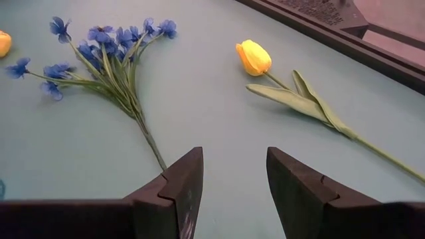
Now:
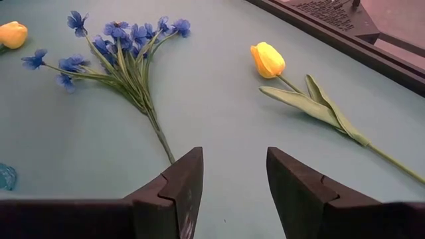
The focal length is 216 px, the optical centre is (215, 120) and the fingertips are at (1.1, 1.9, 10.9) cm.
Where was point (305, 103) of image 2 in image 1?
[293, 99]
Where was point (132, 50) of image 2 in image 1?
[118, 54]
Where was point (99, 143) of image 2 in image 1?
[87, 149]
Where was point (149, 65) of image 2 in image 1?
[135, 68]
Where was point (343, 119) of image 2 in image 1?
[331, 113]
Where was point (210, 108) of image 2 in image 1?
[199, 108]
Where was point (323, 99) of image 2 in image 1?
[310, 95]
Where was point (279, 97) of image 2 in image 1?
[266, 94]
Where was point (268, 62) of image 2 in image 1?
[254, 60]
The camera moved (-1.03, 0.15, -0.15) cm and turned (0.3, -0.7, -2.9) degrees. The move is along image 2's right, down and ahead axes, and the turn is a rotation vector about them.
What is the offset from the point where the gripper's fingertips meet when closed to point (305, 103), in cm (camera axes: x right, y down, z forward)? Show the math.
Same point in image 1: (293, 99)
Lens distortion: small
Corrected for the turn = (293, 99) rotated by (-0.3, 0.7, 2.9) degrees = (297, 104)
Shift in x = 297 - 305 = -8 px, too small to triangulate
Depth by eye ≈ 23.7 cm
Right of the camera = (x - centre x) * depth / focal length = (305 - 215) * 23.7 / 216 = 9.9 cm
Down from the camera = (y - centre y) * depth / focal length = (103 - 120) * 23.7 / 216 = -1.9 cm
From the fingertips = (right, down, depth) - fingertips = (9.9, -1.9, 23.7) - (1.1, 1.9, 10.9) = (8.8, -3.8, 12.8) cm
Would closing now pinch that exact spot? no
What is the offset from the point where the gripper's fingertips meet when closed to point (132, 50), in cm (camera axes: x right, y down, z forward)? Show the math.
Same point in image 1: (118, 54)
Lens distortion: small
Corrected for the turn = (118, 54) rotated by (-0.3, 0.7, 2.9) degrees = (125, 51)
Shift in x = 125 - 132 = -7 px, too small to triangulate
Depth by eye ≈ 31.0 cm
Right of the camera ≈ -12.0 cm
Down from the camera ≈ -10.2 cm
From the fingertips = (right, down, depth) - fingertips = (-12.0, -10.2, 31.0) - (1.1, 1.9, 10.9) = (-13.1, -12.1, 20.1) cm
Would closing now pinch that exact spot? no
